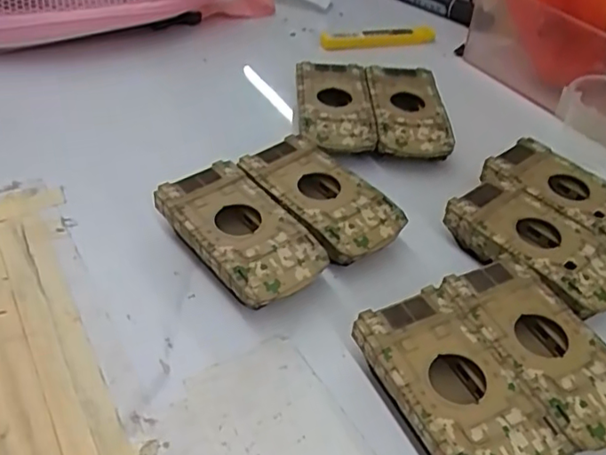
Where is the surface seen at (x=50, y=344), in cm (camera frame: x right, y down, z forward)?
(-11.7, 5.4, 27.7)

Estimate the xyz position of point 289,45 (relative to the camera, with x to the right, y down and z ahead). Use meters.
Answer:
(-0.012, -0.162, 0.538)

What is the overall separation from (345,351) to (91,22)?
12.83 inches

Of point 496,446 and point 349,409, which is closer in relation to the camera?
point 496,446

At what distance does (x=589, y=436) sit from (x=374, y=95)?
257mm

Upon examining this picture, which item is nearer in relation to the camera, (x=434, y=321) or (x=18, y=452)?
(x=18, y=452)

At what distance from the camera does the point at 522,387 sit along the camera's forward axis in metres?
0.254

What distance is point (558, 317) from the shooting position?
28.4 cm

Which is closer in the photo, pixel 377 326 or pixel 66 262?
pixel 377 326

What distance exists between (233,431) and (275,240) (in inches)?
3.78

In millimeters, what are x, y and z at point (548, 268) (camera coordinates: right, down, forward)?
(125, 21, 307)

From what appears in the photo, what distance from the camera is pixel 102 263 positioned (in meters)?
0.320

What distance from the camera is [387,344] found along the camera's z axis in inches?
10.43

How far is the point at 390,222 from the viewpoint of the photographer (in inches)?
12.92

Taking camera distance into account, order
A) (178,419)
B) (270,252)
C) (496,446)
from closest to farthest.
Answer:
(496,446), (178,419), (270,252)

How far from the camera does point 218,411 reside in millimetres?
262

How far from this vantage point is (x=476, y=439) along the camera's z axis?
0.235 meters

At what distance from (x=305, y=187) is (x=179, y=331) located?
0.362 feet

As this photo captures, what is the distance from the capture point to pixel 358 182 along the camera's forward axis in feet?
1.134

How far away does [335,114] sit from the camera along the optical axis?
0.398 meters

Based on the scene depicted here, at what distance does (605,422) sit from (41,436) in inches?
9.01

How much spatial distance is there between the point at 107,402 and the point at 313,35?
38.8 centimetres

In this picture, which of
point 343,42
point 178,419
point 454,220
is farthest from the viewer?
point 343,42
